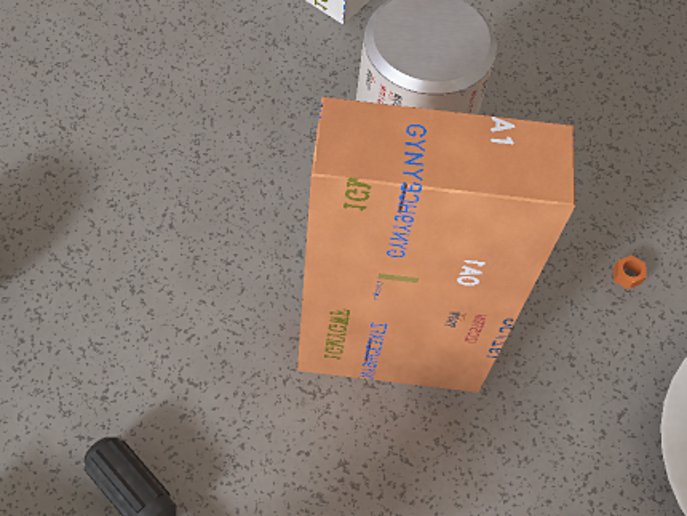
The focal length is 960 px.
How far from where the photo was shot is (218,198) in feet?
1.88

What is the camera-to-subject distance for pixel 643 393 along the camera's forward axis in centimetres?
52.9

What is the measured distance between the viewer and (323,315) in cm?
46.1

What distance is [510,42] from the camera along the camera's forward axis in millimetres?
652

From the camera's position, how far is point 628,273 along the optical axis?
568mm

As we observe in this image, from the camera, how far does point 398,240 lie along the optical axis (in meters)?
0.40

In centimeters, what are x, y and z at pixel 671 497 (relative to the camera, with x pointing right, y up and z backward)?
(17.2, -12.6, -50.0)

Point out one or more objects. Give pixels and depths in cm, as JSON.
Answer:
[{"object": "box", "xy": [425, 238], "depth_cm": 39.4}, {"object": "nut", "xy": [635, 267], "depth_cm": 56.6}]

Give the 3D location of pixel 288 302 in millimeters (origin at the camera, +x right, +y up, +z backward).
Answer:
(-31, -26, -542)

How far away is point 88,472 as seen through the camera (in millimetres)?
468

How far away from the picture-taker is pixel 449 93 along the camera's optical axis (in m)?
0.47
